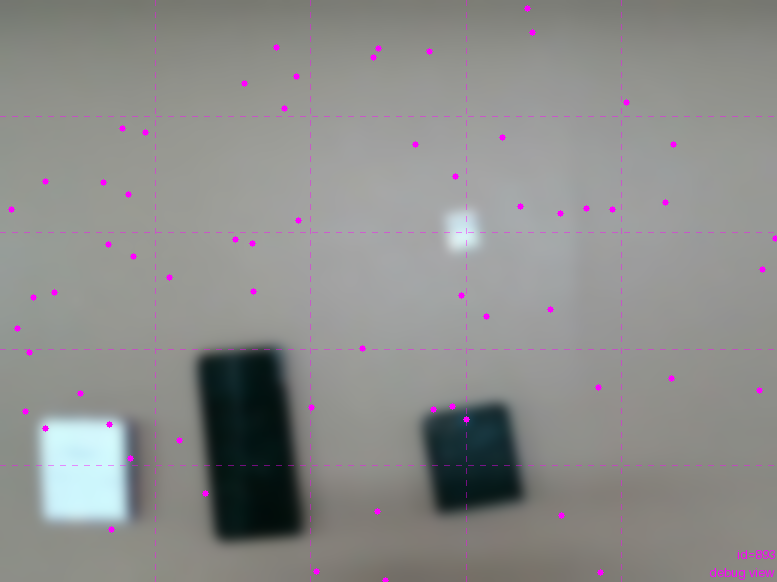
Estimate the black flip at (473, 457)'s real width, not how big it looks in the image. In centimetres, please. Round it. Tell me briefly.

Best guess: 7 centimeters.

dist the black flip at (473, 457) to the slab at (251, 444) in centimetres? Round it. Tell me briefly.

Straight line: 18 centimeters.

